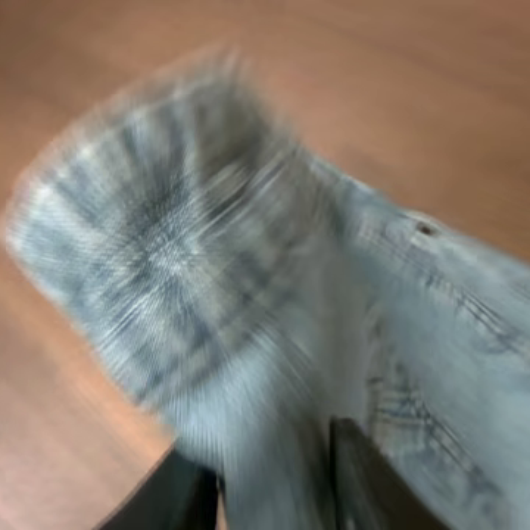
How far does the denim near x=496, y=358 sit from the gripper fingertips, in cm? The denim near x=496, y=358 sits 16.3 centimeters from the gripper's fingertips.
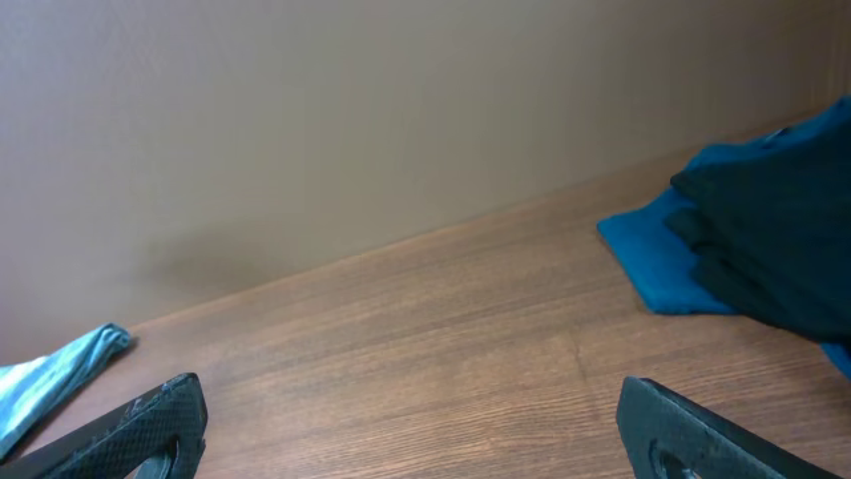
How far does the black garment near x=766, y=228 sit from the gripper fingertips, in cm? The black garment near x=766, y=228 sits 33.7 centimeters from the gripper's fingertips.
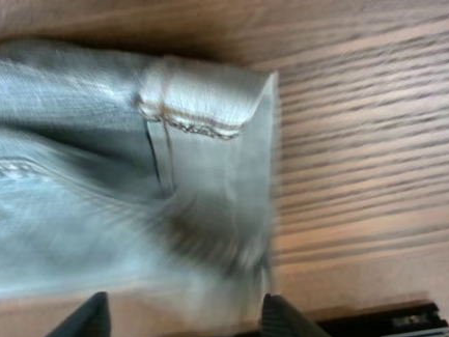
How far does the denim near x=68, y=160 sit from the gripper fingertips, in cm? The denim near x=68, y=160 sits 8.7 centimeters from the gripper's fingertips.
